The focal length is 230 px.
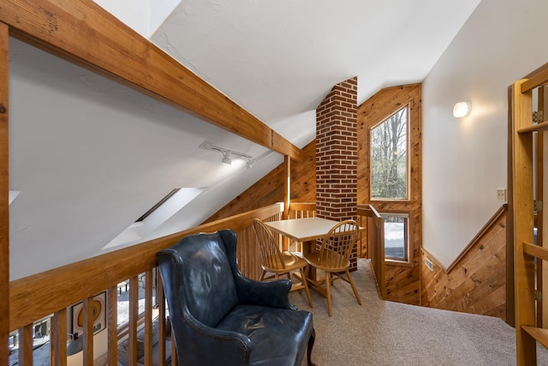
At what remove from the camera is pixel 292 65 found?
2076 millimetres

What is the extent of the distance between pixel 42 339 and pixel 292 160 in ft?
15.9

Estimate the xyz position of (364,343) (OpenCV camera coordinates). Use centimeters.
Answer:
(73, 129, 186)

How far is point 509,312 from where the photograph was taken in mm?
2051

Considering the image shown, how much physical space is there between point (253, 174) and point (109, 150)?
10.7ft

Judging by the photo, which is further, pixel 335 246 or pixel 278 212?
pixel 278 212

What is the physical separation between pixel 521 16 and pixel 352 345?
10.8 feet

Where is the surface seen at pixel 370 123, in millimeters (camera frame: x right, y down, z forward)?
(2068, -1287, 4961)

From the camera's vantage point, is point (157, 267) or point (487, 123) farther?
point (487, 123)

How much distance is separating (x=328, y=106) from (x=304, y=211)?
6.26ft

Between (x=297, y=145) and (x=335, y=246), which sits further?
(x=297, y=145)

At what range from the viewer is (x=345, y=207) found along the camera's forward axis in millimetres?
3305

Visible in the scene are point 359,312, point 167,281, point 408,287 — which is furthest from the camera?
point 408,287

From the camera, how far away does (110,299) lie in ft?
3.62

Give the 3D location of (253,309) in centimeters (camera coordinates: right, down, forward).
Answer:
(-14, 85, 157)

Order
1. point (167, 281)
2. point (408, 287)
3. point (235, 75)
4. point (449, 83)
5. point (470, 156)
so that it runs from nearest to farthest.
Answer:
point (167, 281), point (235, 75), point (470, 156), point (449, 83), point (408, 287)

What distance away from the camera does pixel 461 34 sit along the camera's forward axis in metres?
3.17

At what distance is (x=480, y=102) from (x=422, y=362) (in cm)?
285

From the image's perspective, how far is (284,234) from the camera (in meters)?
2.37

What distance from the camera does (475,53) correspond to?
288 centimetres

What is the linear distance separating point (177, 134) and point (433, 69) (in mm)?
4487

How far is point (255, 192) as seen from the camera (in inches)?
216

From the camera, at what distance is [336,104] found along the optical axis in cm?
321
